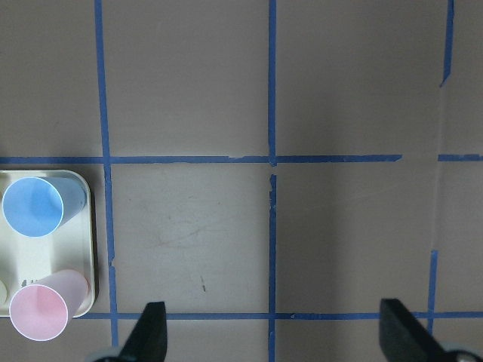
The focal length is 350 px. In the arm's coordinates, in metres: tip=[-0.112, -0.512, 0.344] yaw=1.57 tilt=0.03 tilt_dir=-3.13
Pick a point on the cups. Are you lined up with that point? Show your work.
Cups: at (69, 289)
Going straight down, the gripper lands at: (254, 202)
Gap right in the picture ≈ -0.253 m
Gap up in the picture ≈ -0.107 m
Picture right, in the arm's axes = (cos(yaw), sin(yaw)) = (cos(1.57), sin(1.57)) = (0.001, 1.000)
Picture up, in the arm's axes = (-sin(yaw), cos(yaw)) = (-1.000, 0.001)
Move = gap right · picture right + gap up · picture up = -0.253 · (0.001, 1.000) + (-0.107) · (-1.000, 0.001) = (0.107, -0.253) m
Target = tip + move = (-0.112, -0.512) + (0.107, -0.253) = (-0.005, -0.765) m
Length of the move = √(0.107² + (-0.253)²) = 0.275 m
Lined up (within 0.02 m)? 0.275 ≥ 0.02, so no
